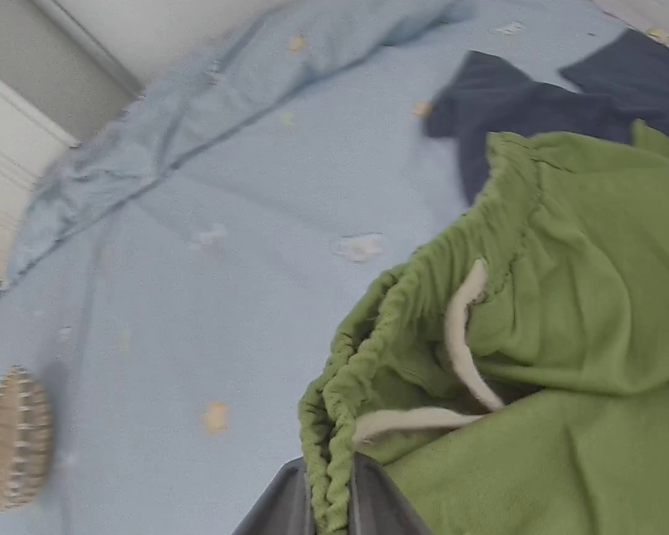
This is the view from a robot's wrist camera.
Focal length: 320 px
In the actual world, point (118, 524) is how far from point (483, 36)? Report lengths in cm. Return JSON.
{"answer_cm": 84.4}
how far away is point (38, 408) from the camera in this shot
Report lengths in cm. Return JSON.
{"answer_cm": 37.5}
Seen from the camera, which is farther off, point (118, 524) or point (149, 56)? Return JSON.
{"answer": "point (149, 56)"}
Estimate, in the real 3D scene, the distance from point (38, 408) to point (513, 395). Report lengths in cm. Return JSON.
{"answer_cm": 64.6}
What is the distance between the camera and point (385, 165)? Report lengths in cm. Return JSON.
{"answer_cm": 35.9}
